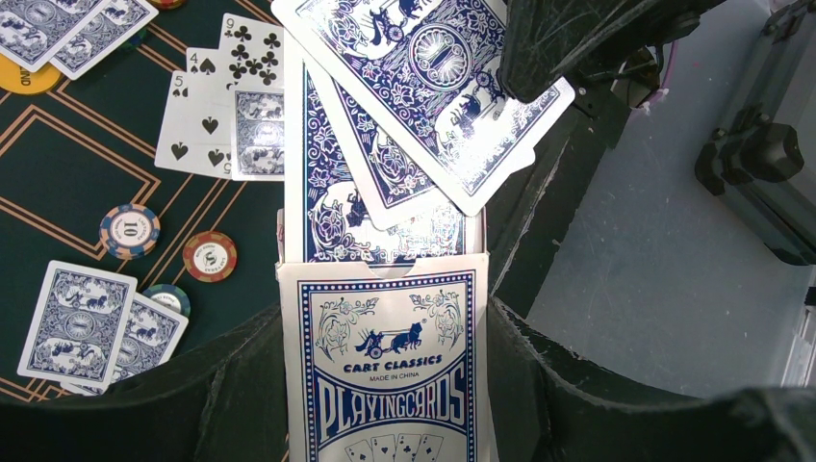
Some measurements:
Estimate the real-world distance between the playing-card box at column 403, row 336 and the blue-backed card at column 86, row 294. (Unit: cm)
about 32.6 centimetres
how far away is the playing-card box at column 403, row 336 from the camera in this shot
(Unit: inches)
about 4.0 inches
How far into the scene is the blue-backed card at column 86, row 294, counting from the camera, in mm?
about 312 millimetres
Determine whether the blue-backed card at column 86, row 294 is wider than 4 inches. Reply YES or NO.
NO
